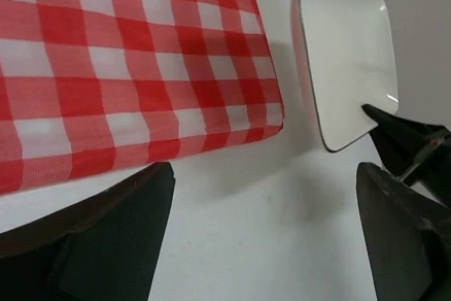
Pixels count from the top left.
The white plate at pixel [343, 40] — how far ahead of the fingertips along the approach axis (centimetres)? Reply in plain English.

In the pointing direction, the distance still to close between the jaws and the white plate at pixel [343, 40] is 25.8 centimetres.

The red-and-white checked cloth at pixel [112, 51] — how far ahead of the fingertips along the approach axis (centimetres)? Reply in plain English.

In the pointing direction, the distance still to close between the jaws and the red-and-white checked cloth at pixel [112, 51] is 17.2 centimetres.

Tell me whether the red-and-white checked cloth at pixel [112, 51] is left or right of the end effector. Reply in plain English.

The lateral correction needed for the red-and-white checked cloth at pixel [112, 51] is to the left.

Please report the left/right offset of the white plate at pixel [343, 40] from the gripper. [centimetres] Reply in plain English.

To line the gripper up with the white plate at pixel [343, 40], it needs to move 6.8 centimetres right.

